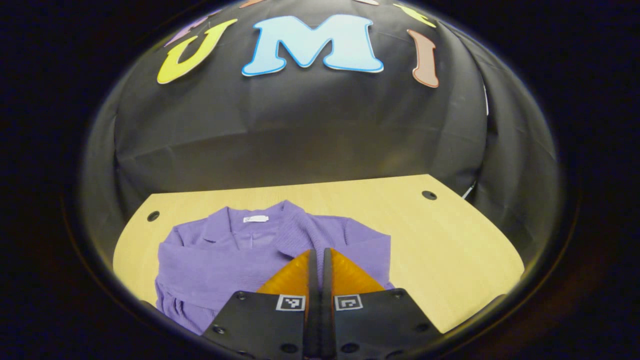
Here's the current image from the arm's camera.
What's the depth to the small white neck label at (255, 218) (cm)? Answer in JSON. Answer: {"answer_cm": 33.3}
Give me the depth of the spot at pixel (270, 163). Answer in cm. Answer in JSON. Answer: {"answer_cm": 44.0}
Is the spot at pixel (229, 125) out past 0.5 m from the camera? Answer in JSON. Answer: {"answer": false}
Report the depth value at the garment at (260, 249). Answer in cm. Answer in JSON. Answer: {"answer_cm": 24.5}
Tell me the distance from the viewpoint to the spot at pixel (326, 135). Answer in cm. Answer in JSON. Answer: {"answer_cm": 41.8}
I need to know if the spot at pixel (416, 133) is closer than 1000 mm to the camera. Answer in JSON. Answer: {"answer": true}
